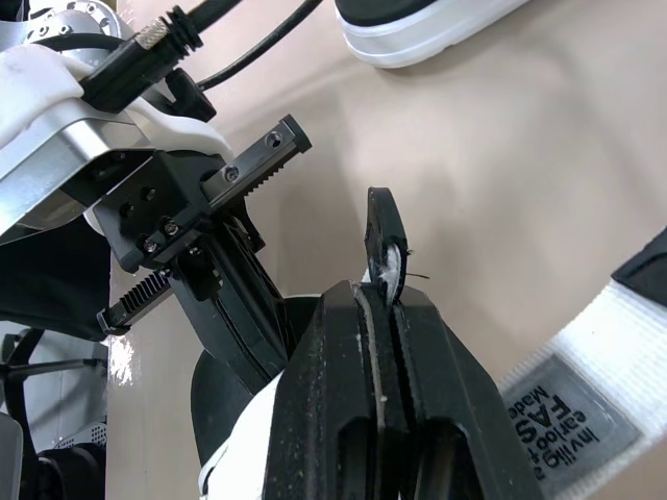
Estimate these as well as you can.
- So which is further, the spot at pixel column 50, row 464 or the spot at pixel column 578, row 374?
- the spot at pixel column 50, row 464
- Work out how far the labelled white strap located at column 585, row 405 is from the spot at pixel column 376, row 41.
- 14.9 cm
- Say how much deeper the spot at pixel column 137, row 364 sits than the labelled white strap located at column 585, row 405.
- 12.0 cm
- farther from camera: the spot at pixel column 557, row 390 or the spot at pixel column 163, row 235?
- the spot at pixel column 163, row 235
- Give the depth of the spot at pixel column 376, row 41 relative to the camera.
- 16.6 cm
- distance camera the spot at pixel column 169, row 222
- 13.6 cm
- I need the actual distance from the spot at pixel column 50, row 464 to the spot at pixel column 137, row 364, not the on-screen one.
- 20.4 cm
